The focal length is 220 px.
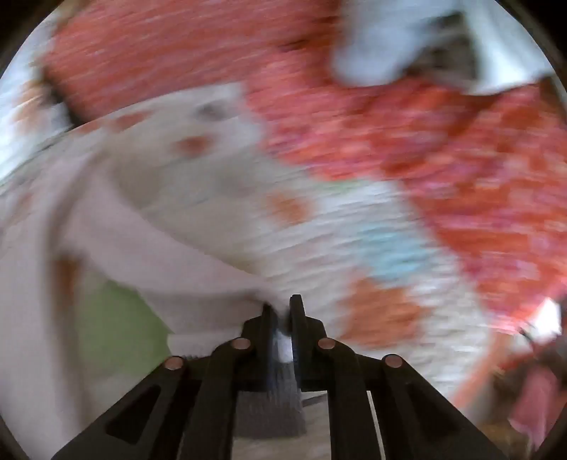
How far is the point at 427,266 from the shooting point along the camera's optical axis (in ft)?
0.711

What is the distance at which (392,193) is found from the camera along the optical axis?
26.8 centimetres

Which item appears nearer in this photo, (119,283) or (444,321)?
(119,283)

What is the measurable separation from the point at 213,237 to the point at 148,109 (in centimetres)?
29.0

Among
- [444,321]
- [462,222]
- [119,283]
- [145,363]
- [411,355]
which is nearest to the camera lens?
[145,363]

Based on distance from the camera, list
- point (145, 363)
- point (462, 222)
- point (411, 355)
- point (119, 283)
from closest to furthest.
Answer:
1. point (145, 363)
2. point (119, 283)
3. point (411, 355)
4. point (462, 222)

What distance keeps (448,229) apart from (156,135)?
1.365 feet

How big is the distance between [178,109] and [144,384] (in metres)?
0.379

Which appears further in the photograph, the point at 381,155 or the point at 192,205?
the point at 381,155

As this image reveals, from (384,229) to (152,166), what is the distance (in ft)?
0.925

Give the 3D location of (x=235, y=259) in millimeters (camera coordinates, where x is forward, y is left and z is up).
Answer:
(174, 37, -13)

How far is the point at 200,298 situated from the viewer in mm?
129

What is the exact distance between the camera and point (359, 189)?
0.273 metres

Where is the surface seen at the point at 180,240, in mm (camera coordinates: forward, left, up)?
(169, 83, 3)

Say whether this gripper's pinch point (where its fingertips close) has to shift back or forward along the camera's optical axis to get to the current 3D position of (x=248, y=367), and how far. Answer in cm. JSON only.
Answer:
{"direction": "back", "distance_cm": 6.1}

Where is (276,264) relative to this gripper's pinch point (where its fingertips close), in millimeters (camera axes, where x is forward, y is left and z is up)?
(52, 4, 19)

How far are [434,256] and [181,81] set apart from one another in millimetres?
582

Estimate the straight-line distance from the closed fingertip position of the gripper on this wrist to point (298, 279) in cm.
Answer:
5.1

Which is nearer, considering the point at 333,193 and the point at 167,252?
the point at 167,252

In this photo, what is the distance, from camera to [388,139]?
25.5 cm

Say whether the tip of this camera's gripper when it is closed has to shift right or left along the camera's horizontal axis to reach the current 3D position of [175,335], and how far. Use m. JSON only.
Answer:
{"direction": "left", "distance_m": 0.069}

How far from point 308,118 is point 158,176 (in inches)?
9.54

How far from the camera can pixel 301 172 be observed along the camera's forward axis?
0.887 feet

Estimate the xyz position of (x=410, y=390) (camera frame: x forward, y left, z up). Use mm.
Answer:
(50, -43, -48)

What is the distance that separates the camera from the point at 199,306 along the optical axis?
0.422ft

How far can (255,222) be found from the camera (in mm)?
204

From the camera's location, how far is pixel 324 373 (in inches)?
2.57
